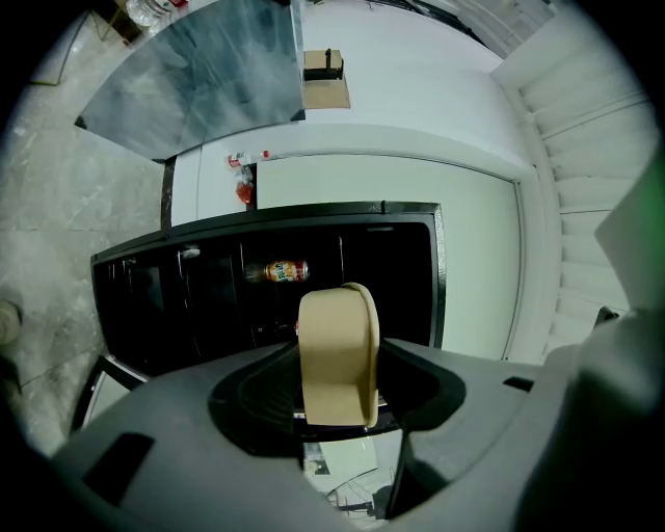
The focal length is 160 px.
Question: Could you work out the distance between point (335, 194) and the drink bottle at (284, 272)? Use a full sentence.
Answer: The real-world distance between point (335, 194) and the drink bottle at (284, 272) is approximately 545 millimetres.

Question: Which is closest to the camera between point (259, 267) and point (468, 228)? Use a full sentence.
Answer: Comparing point (259, 267) and point (468, 228), the smaller distance from the camera belongs to point (259, 267).

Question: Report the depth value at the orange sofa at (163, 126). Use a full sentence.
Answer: I can't spot any orange sofa.

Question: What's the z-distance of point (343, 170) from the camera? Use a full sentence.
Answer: As far as I can tell, point (343, 170) is 768 millimetres from the camera.

